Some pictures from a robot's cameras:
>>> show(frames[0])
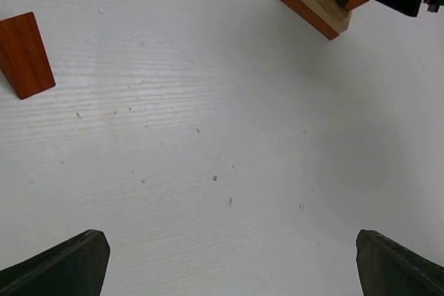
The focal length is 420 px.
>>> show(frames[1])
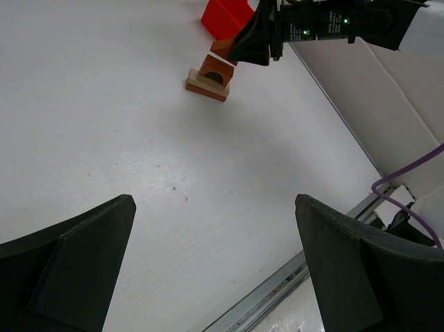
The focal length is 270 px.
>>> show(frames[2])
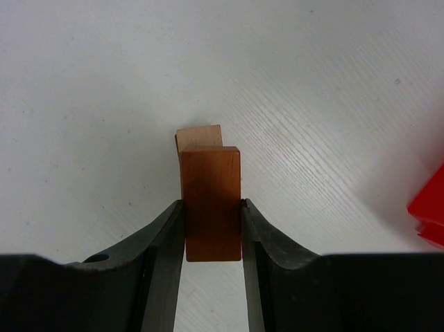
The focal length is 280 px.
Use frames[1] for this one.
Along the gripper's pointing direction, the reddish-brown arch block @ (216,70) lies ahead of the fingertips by 39.7 cm.
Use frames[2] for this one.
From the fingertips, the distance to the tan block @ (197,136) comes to 5.4 cm.
